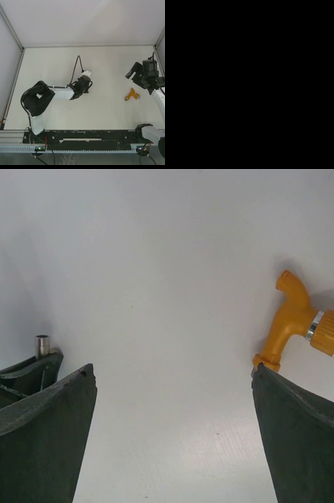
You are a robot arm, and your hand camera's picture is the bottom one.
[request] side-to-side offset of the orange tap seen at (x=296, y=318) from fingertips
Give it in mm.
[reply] right: 110
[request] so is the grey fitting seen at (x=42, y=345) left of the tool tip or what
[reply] Yes.
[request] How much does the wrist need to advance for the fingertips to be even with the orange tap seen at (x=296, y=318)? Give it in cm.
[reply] 10.2
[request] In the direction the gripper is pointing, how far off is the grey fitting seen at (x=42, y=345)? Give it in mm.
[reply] 168
